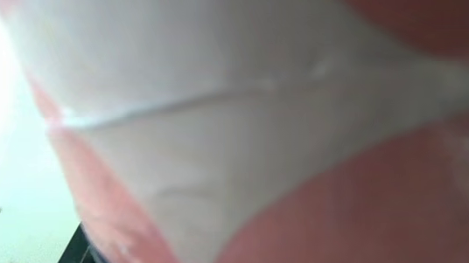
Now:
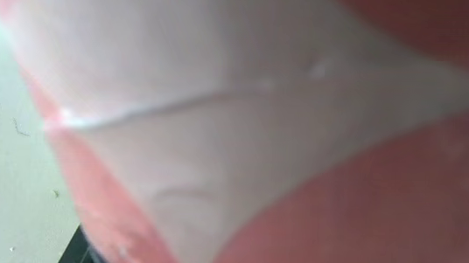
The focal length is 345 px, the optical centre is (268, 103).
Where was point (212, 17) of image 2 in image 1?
[156, 31]
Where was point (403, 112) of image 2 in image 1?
[349, 100]
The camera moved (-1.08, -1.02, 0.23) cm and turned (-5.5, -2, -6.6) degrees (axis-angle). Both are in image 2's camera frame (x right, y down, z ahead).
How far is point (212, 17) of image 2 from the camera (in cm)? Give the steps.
Match in image 1: (156, 31)
Lens distortion: small
Corrected for the turn = (156, 31) rotated by (5.5, 2, 6.6) degrees = (177, -15)
Disparity in x = 177 − 212 = -35 px
Pixels from centre = 177 − 268 = -91 px
Depth = (focal length × move right − pixels from centre × move ahead) ÷ disparity = (345 × (-1.08) − (-91) × 0.23) ÷ (-35) = (-372.6 − (-20.93)) ÷ (-35) = -351.67 ÷ (-35) = 10.0 cm
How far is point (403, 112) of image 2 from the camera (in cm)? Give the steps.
Match in image 1: (349, 100)
Lens distortion: small
Corrected for the turn = (349, 100) rotated by (5.5, 2, 6.6) degrees = (364, 77)
Disparity in x = 364 − 403 = -39 px
Pixels from centre = 364 − 268 = 96 px
Depth = (focal length × move right − pixels from centre × move ahead) ÷ disparity = (345 × (-1.08) − 96 × 0.23) ÷ (-39) = (-372.6 − 22.08) ÷ (-39) = -394.68 ÷ (-39) = 10.1 cm
